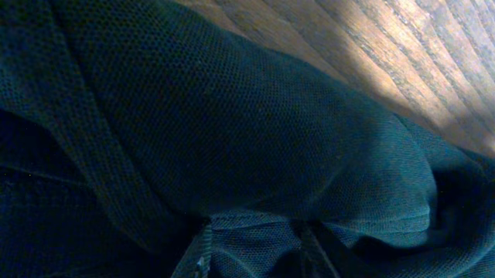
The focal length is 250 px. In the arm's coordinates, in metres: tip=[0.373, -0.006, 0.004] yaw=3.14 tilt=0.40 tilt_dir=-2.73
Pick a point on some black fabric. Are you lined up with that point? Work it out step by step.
Black fabric: pixel (174, 127)
Where the gripper would land: (242, 220)
Gap right in the image ≈ -0.023 m
Gap up in the image ≈ 0.043 m
Image right, in the arm's axes = (cos(yaw), sin(yaw)) = (cos(3.14), sin(3.14)) = (-1.000, 0.002)
Image up, in the arm's axes = (-sin(yaw), cos(yaw)) = (-0.002, -1.000)
Move = gap right · image right + gap up · image up = -0.023 · (-1.000, 0.002) + 0.043 · (-0.002, -1.000) = (0.023, -0.043) m
Target = tip + move = (0.373, -0.006) + (0.023, -0.043) = (0.396, -0.049) m
Length of the move = √(0.023² + (-0.043)²) = 0.049 m
Lined up (within 0.02 m)? 0.049 ≥ 0.02, so no
